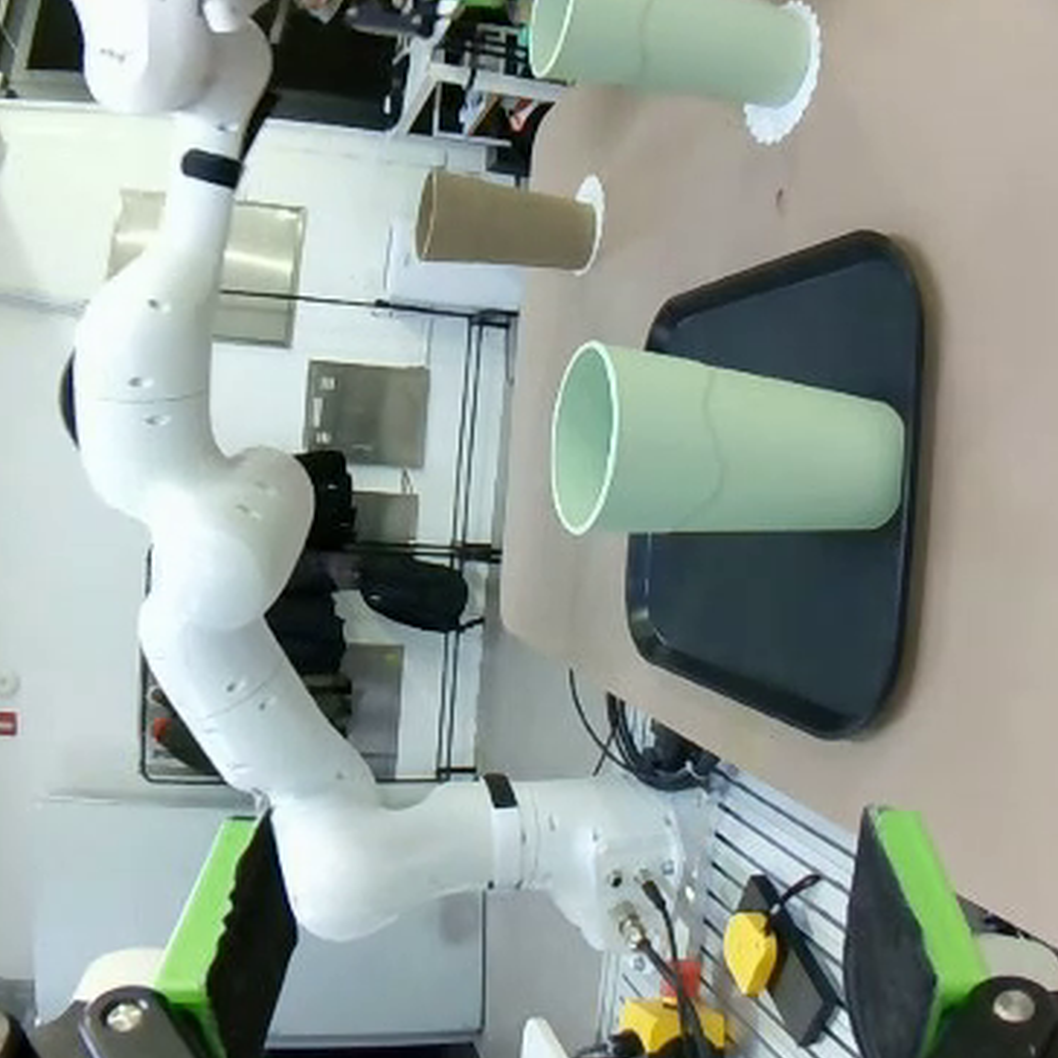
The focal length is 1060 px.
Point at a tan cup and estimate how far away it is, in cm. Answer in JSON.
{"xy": [469, 219], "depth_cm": 90.2}
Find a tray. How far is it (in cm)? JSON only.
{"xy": [786, 623], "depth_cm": 59.9}
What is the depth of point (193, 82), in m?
0.657
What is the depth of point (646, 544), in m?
0.793
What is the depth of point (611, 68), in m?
0.567
